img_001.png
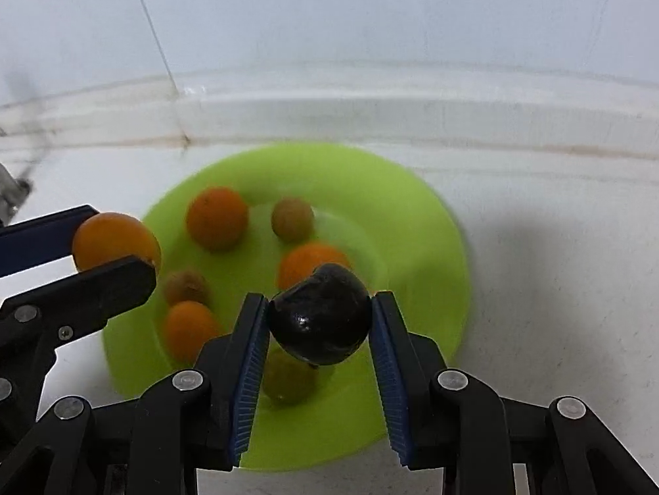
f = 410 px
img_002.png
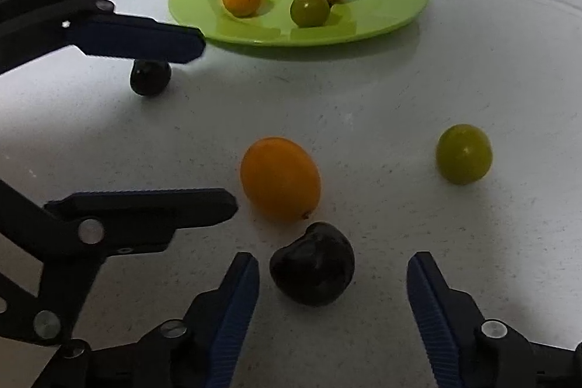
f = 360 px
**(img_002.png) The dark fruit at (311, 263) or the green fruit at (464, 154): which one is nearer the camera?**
dark fruit

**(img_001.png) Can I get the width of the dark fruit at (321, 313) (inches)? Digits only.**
1.2

